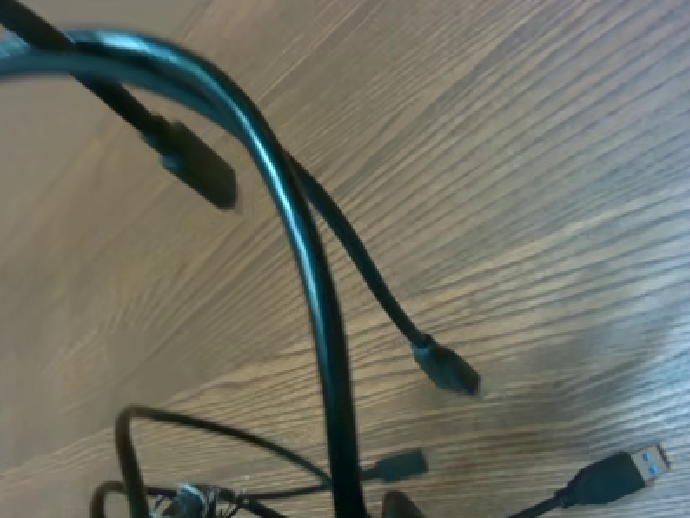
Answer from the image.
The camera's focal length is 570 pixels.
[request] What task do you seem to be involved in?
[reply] It looks like handling or sorting cables on a table.
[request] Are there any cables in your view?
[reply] Yes, several.
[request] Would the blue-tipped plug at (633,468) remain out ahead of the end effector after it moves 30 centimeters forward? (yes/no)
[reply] No
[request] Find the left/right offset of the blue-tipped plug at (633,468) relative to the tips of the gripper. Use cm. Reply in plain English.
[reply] Close to 14.5 centimeters to the right.
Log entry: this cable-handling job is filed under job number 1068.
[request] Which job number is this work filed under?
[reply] Job number 1068
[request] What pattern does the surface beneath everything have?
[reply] Streaky wood grain
